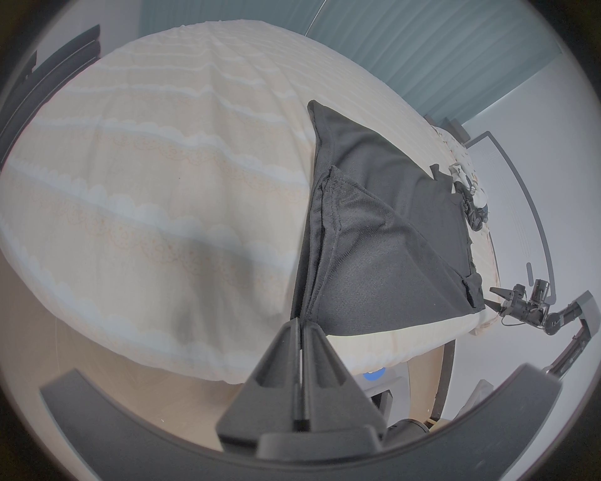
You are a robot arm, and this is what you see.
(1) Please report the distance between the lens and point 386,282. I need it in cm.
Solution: Depth: 14.7 centimeters.
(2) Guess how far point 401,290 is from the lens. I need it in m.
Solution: Looks like 0.154 meters.
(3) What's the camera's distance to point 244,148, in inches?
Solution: Its depth is about 5.3 inches.
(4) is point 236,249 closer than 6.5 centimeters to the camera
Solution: no
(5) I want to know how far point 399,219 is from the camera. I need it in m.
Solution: 0.168 meters.
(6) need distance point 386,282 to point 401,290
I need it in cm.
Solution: About 2.8 centimeters.
